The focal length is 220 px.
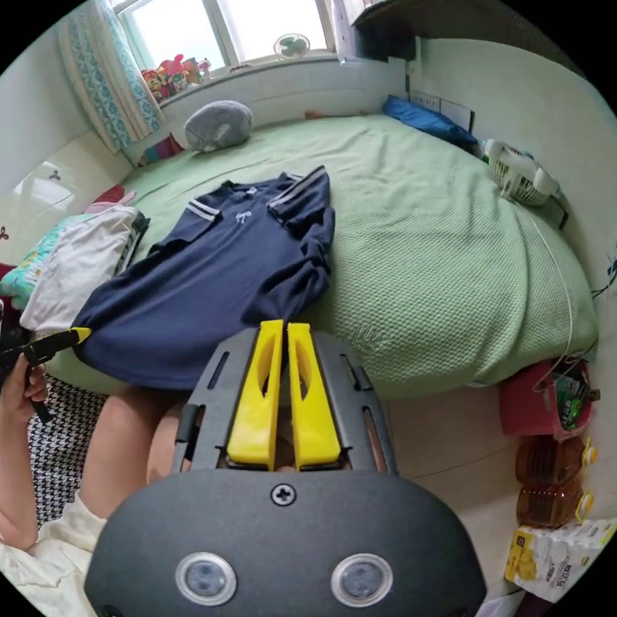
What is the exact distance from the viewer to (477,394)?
24.90 inches

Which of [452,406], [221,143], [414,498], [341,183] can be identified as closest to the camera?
[414,498]

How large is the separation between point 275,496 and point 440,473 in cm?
82.3

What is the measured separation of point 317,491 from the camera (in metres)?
0.042

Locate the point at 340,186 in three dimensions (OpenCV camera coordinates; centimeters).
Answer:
(8.2, -30.5, 49.5)

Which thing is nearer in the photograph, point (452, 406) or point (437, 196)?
point (437, 196)

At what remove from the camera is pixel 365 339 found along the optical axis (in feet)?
0.986

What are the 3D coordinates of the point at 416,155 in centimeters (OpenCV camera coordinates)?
(38.3, -54.3, 61.1)

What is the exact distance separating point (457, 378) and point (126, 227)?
814mm

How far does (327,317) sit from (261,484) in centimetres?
27.4

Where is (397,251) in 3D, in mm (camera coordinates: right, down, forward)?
(163, -106, 374)

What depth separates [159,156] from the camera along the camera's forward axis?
1225 millimetres

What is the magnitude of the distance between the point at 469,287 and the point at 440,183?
14.22 inches

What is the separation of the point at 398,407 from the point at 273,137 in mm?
1373

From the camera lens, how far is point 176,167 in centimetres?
99.6

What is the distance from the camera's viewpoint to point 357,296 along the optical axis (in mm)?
323

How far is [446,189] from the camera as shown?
46.5cm

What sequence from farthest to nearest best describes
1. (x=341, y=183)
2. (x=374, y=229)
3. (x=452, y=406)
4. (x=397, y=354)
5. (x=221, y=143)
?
(x=221, y=143) → (x=452, y=406) → (x=341, y=183) → (x=374, y=229) → (x=397, y=354)

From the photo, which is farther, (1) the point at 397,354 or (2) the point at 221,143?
(2) the point at 221,143

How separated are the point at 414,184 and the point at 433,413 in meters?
0.713

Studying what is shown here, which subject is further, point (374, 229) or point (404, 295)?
point (374, 229)

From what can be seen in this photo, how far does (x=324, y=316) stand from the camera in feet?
1.027

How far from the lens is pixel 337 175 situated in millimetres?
534
